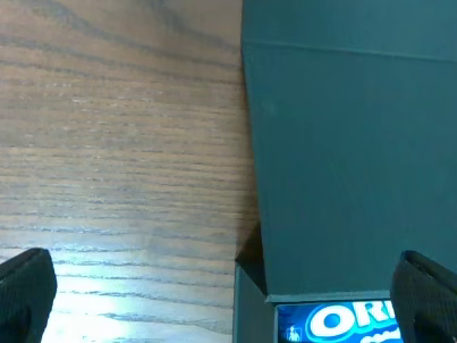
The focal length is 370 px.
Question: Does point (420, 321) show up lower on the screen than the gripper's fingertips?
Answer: Yes.

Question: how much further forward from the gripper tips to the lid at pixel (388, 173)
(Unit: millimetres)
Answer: Close to 138 mm.

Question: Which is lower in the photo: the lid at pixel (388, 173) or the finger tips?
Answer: In the photo, the finger tips appear lower than the lid at pixel (388, 173).

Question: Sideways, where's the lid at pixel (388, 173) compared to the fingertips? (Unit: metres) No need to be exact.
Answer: 0.11 m right to line up with the lid at pixel (388, 173).

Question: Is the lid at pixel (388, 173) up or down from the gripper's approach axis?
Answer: For pointing at the lid at pixel (388, 173), the required vertical shift in the gripper frame is down.

